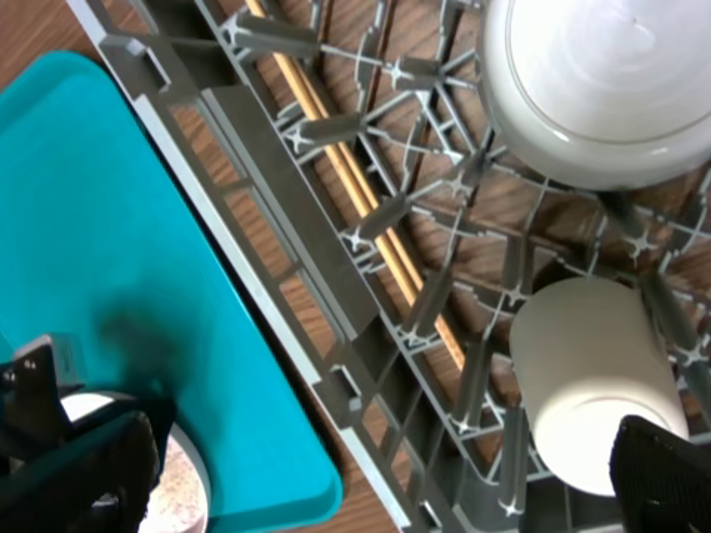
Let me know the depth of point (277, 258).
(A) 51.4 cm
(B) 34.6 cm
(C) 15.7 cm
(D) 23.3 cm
B
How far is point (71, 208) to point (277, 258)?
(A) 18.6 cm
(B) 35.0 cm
A
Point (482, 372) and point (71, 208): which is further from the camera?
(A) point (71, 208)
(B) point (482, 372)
A
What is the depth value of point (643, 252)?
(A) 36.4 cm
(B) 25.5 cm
B
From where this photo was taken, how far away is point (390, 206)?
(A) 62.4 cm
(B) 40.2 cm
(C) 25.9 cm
C
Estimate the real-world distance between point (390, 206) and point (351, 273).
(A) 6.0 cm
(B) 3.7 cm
A
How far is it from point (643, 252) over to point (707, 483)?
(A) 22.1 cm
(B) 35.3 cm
A
